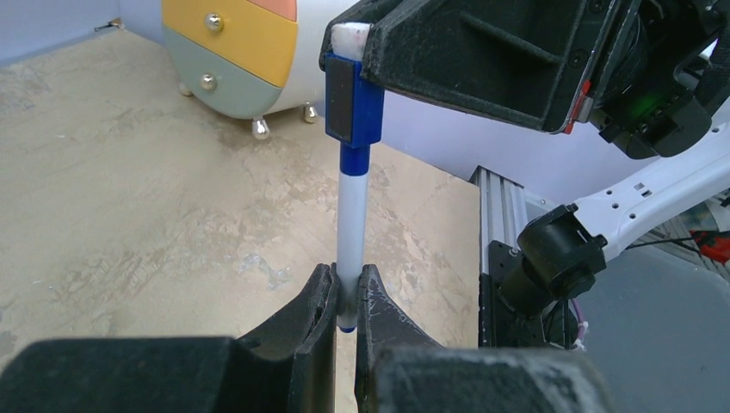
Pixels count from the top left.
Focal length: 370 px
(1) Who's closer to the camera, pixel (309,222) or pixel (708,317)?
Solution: Pixel (309,222).
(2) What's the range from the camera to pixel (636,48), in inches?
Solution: About 7 inches.
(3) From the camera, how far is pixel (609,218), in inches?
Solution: About 15 inches.
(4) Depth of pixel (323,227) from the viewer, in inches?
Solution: About 19 inches.
